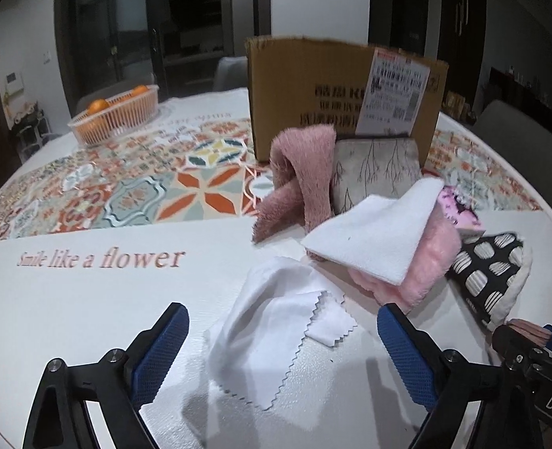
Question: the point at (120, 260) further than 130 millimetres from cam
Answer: Yes.

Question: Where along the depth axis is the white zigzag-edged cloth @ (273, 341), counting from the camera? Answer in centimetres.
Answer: Approximately 13.8 centimetres.

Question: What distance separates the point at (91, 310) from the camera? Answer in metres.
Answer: Approximately 0.150 metres.

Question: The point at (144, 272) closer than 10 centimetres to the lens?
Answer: No.

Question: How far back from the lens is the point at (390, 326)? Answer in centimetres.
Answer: Approximately 9.2 centimetres.

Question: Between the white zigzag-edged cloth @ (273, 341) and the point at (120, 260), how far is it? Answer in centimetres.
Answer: Approximately 15.5 centimetres.

